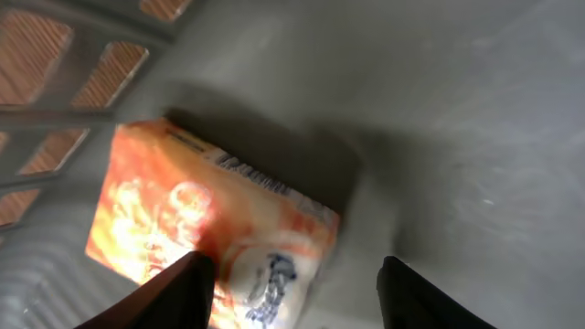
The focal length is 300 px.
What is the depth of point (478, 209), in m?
0.096
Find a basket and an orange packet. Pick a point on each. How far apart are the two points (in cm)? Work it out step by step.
Basket: at (55, 119), depth ≈ 8.7 cm
Orange packet: at (174, 206), depth ≈ 8.9 cm
Offset across the image ≈ 4.4 cm
Depth offset = 8.9 - 8.7 = 0.2 cm
Distance = √(offset across the image² + depth offset²) = √(4.4² + 0.2²) = 4.4 cm
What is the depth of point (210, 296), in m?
0.092
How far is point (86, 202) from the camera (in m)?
0.130
